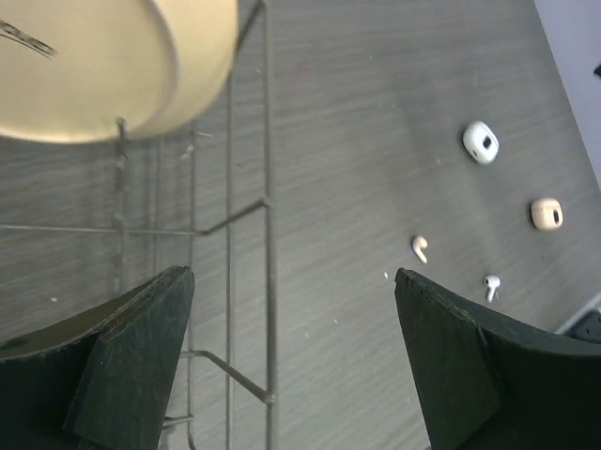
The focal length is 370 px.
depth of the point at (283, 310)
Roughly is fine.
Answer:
Roughly 34 cm
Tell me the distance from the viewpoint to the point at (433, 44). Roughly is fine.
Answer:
Roughly 50 cm
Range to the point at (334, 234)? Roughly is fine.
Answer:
Roughly 38 cm
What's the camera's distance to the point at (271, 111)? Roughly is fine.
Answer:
Roughly 36 cm
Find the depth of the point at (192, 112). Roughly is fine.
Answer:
Roughly 22 cm
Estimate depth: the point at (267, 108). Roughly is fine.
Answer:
Roughly 36 cm
